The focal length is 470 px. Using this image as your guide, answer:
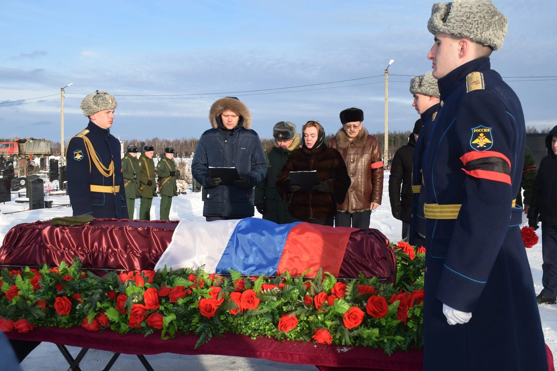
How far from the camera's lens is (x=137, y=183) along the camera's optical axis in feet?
36.9

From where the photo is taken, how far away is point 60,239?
3.16 meters

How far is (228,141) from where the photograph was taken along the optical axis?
472cm

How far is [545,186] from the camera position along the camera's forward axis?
16.7 feet

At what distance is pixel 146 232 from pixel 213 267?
0.55 meters

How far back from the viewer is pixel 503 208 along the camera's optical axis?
5.07 feet

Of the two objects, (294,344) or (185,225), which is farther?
(185,225)

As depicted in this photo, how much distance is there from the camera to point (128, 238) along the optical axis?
3082 millimetres

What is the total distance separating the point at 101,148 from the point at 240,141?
4.31 ft

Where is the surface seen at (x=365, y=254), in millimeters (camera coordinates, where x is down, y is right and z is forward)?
(413, 520, 2791)

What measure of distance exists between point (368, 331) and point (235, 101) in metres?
3.10

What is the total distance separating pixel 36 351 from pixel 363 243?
111 inches

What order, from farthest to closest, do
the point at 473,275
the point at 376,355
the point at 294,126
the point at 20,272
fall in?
the point at 294,126 → the point at 20,272 → the point at 376,355 → the point at 473,275

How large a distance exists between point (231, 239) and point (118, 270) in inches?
30.3

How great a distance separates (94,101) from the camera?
4.19 m

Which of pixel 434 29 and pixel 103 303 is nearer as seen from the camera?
pixel 434 29

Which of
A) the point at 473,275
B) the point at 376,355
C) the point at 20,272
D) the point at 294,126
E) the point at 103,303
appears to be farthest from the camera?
the point at 294,126

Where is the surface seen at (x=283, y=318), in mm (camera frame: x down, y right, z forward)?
(680, 26, 2389)

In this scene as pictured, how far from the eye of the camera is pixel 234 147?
15.5 feet

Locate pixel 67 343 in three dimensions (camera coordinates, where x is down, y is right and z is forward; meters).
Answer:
(0.88, -1.17, 2.59)

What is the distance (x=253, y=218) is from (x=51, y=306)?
4.27 ft

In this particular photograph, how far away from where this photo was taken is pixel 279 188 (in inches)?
203
